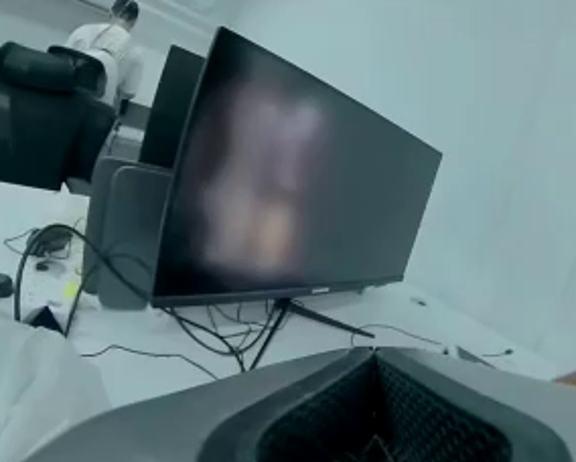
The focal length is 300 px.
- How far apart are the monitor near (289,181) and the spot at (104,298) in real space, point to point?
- 364 mm.
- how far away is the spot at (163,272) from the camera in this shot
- 407 mm.
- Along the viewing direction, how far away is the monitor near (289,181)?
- 468 mm.
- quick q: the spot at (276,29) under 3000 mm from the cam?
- Yes.
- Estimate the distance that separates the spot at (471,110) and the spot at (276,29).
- 1883 mm.
